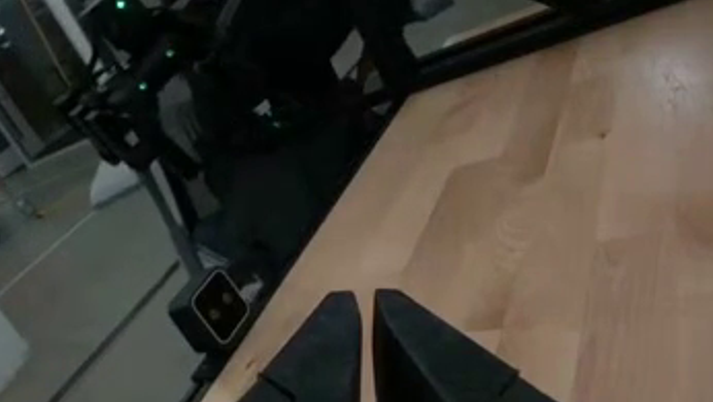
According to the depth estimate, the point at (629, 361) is 31.4 cm from the camera.
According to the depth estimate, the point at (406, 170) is 62.4 cm from the camera.
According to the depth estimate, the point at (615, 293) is 35.7 cm from the camera.
